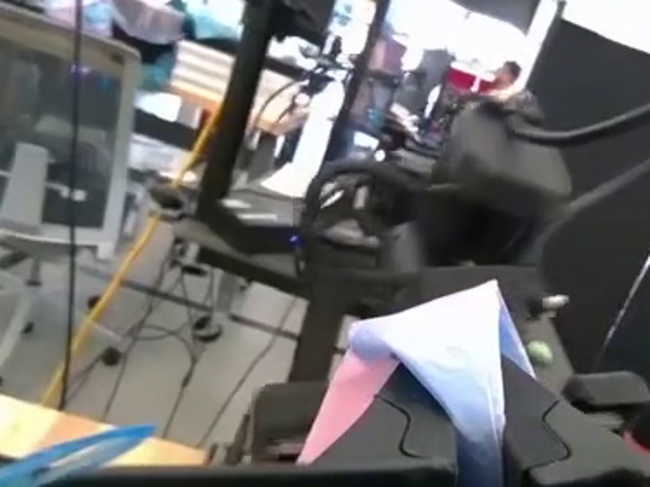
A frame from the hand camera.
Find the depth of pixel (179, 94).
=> 2.145 meters
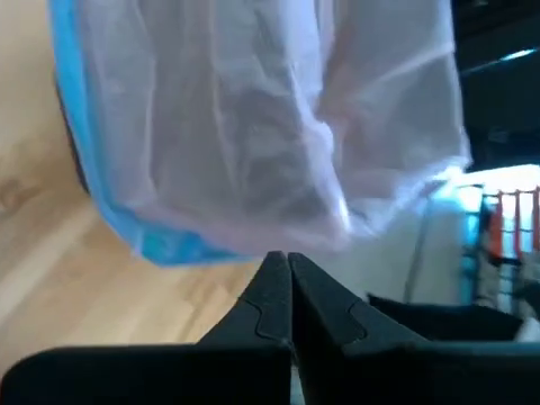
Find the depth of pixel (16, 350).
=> 0.242 meters
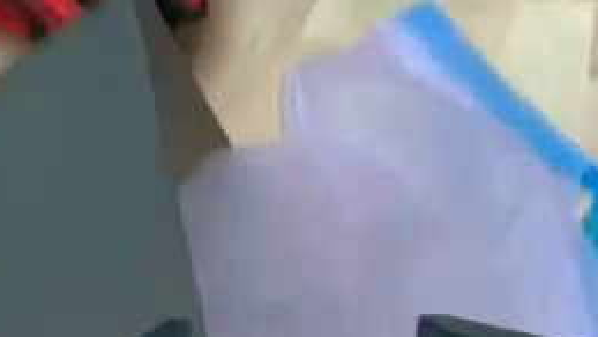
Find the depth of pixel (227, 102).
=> 0.491 meters
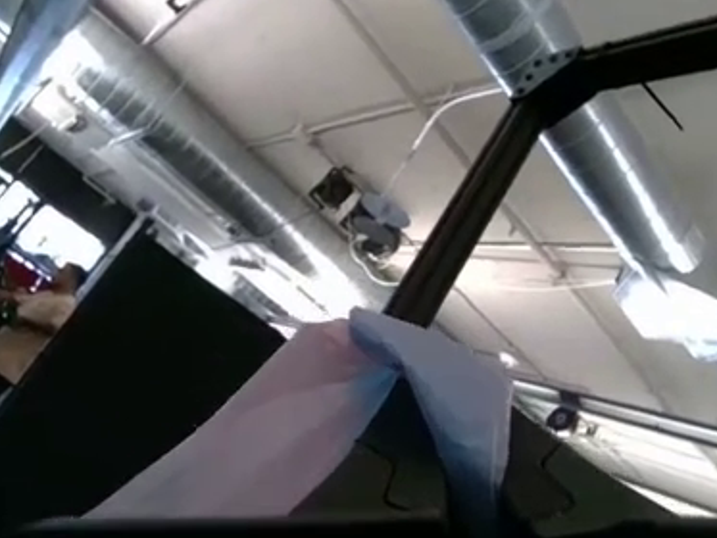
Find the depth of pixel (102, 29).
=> 4.199 meters
